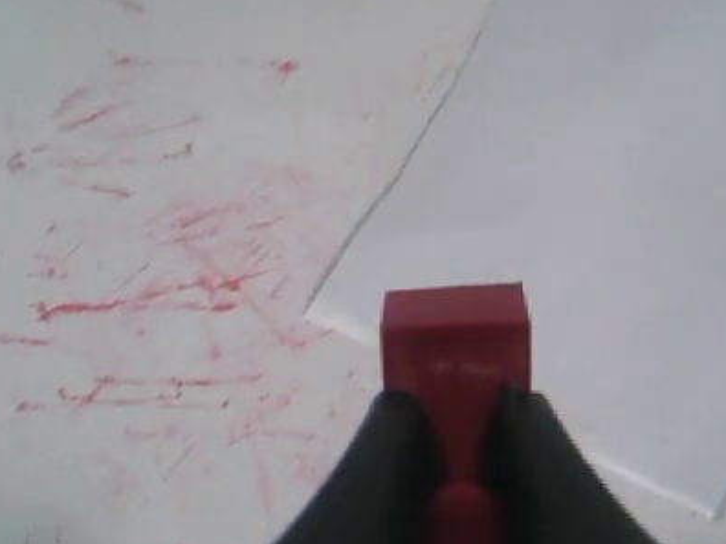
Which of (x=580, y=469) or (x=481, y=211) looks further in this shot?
(x=481, y=211)

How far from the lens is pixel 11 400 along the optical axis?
0.756 feet

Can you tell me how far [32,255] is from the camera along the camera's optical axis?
0.732 ft

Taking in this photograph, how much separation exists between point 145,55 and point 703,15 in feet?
0.422

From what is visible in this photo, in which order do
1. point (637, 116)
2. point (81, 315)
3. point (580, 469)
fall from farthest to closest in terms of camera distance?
point (81, 315), point (637, 116), point (580, 469)

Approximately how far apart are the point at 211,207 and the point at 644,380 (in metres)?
0.112

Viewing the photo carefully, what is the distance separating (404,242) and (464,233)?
0.015 metres

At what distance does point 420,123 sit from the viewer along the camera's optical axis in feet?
0.686

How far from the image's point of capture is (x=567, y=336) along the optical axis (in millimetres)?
215

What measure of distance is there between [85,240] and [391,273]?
0.073 metres

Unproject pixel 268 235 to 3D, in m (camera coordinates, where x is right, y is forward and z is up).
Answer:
(-0.022, 0.217, 0.009)

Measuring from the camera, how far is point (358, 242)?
0.216 meters

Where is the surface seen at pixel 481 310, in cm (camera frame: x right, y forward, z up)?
(1.6, 12.1, -0.5)

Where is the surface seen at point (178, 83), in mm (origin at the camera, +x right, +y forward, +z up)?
(-43, 212, 44)

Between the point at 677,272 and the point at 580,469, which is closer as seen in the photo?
the point at 580,469

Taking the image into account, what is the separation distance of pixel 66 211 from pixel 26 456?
0.202 feet

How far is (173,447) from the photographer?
229 mm

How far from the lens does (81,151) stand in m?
0.217

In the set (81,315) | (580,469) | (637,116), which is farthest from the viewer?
(81,315)

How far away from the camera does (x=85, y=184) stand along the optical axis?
0.219 metres

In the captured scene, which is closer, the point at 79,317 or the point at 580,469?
the point at 580,469

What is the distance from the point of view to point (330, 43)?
20.8cm

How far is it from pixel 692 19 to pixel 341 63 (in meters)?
0.081
